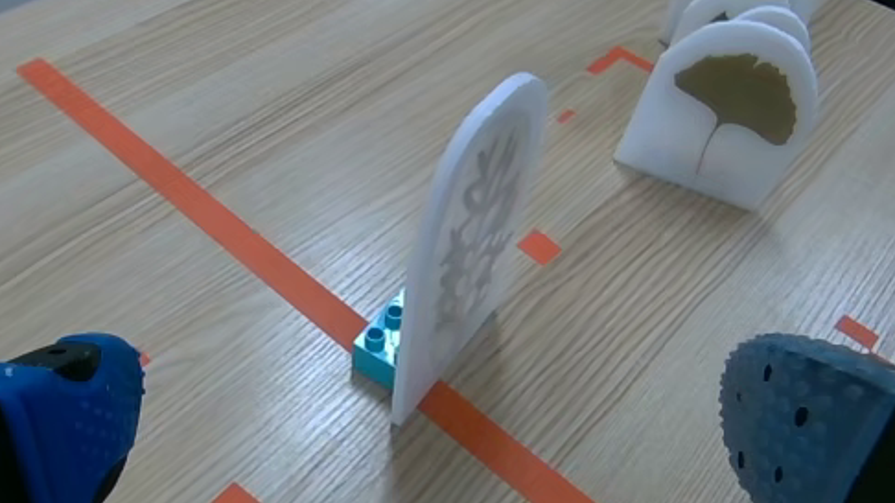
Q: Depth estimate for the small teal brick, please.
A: ~335 mm.
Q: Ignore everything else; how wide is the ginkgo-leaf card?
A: ~90 mm.
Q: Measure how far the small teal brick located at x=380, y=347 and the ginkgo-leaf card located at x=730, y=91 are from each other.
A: ~241 mm.
